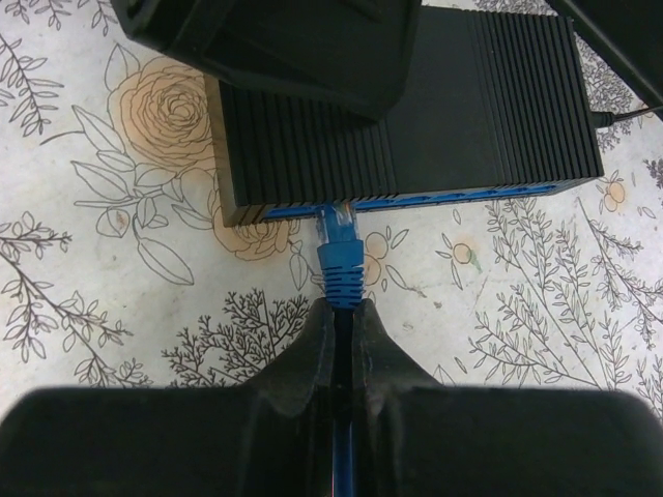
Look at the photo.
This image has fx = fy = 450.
For the surface at column 358, row 297 and the surface at column 466, row 279, which is farther from the camera?
Answer:
The surface at column 466, row 279.
Figure out whether the surface at column 592, row 371 or the surface at column 108, row 227 is nearer the camera.
Answer:
The surface at column 108, row 227.
Work out how far the surface at column 240, row 172 is from the camera's viewpoint. (Unit: m) Round it.
Answer:
0.13 m.
Quick one: depth of the surface at column 549, row 236 (m)? Round it.
Answer:
0.19 m.
Depth to the surface at column 294, row 234, please. (Unit: m) Round it.
Answer:
0.15 m.
What is the true 3D distance from the surface at column 108, row 227 to the surface at column 592, row 371 (m)? Round it.
Answer:
0.19 m.
